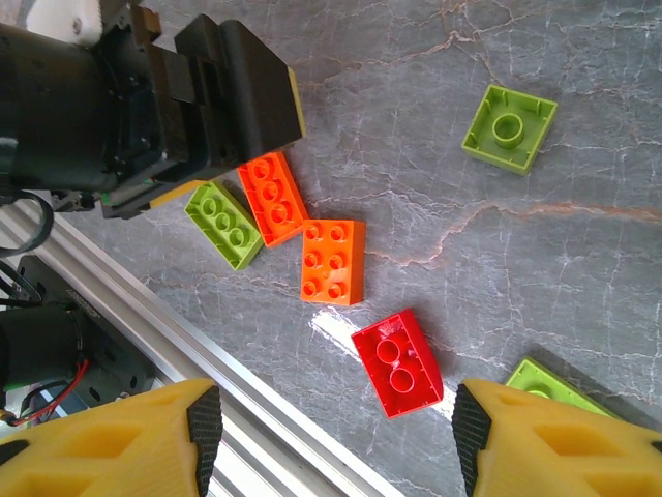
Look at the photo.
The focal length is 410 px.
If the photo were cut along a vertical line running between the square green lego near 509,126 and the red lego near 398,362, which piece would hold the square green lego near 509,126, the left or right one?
Right.
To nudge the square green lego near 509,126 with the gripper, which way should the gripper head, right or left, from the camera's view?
Right.
